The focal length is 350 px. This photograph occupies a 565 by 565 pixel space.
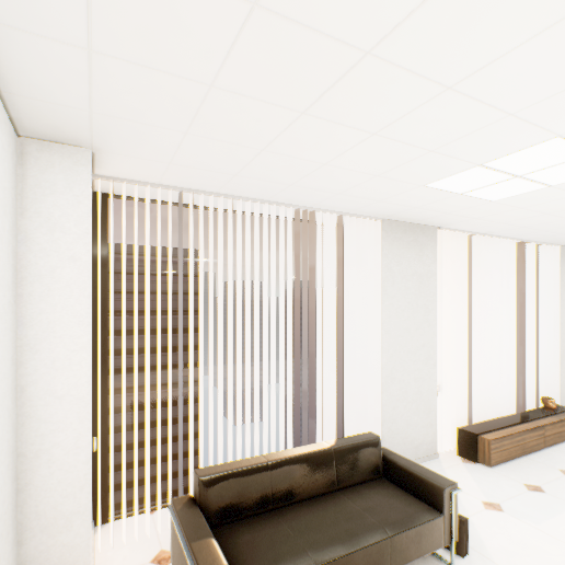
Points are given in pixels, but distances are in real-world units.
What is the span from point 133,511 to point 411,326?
11.9 ft

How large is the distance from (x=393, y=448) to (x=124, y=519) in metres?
2.99

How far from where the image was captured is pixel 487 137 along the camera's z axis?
223 cm

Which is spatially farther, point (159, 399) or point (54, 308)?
point (159, 399)

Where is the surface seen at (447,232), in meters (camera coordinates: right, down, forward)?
(2.31, -0.68, 5.03)

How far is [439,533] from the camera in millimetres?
2506

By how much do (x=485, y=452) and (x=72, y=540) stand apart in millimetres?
4411

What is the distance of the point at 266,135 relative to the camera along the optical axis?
2167mm

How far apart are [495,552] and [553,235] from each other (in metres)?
4.46

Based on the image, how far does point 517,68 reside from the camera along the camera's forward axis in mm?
1602

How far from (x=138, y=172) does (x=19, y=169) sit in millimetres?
786

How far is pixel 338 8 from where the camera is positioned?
128 cm

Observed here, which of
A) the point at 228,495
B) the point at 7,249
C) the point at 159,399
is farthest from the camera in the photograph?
the point at 159,399

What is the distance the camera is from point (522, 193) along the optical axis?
3.30 m

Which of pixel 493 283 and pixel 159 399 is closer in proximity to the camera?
pixel 159 399

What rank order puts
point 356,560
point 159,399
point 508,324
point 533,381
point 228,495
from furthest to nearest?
point 508,324 → point 159,399 → point 533,381 → point 228,495 → point 356,560

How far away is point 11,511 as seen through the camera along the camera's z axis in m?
1.85

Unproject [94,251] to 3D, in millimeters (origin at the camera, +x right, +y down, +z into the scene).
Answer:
(-1686, -269, 3129)

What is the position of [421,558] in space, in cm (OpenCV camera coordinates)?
(108, 217, 262)

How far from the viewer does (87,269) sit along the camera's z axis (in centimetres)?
227

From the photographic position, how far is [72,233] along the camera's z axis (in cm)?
224

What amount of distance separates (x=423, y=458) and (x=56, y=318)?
4352 mm

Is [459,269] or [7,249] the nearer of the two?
[7,249]
